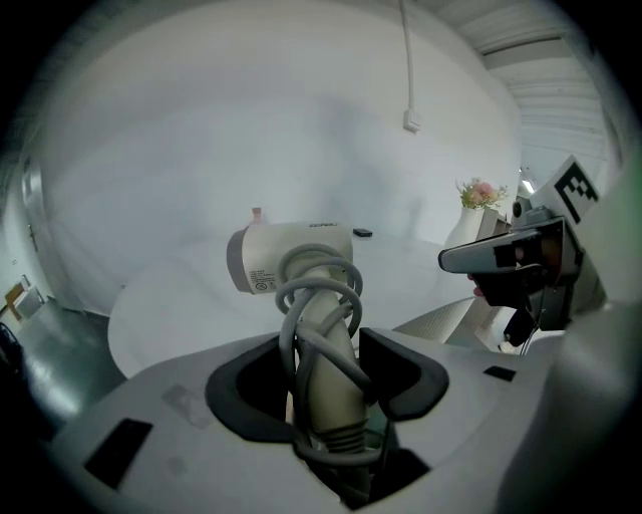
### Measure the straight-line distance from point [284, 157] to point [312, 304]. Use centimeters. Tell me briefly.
Between point [284, 157] and point [312, 304], the distance is 60.7 centimeters.

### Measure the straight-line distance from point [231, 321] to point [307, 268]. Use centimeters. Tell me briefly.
Between point [231, 321] and point [307, 268], the distance is 16.3 centimeters.

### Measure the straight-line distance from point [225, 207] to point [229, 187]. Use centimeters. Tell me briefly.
Between point [225, 207] and point [229, 187], the distance is 8.4 centimeters.

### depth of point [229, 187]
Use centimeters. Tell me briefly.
The z-distance from the camera to point [229, 187] is 51.9 centimeters.

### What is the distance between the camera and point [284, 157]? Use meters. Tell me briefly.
Point [284, 157] is at a depth of 0.520 meters.

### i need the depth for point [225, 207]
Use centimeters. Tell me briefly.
From where the picture was taken, point [225, 207] is about 54.7 centimeters away.

